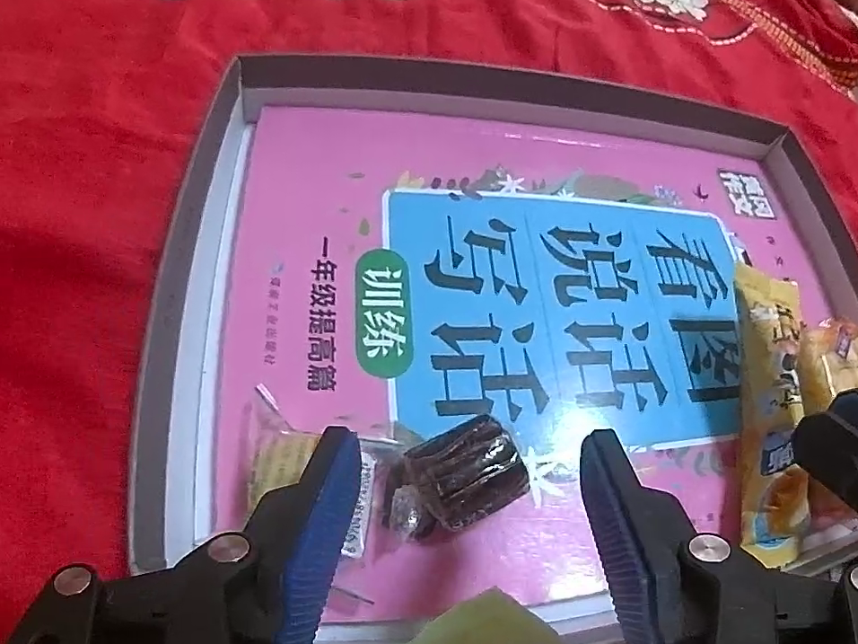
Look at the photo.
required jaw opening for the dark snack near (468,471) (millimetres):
30
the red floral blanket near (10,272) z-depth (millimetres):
152
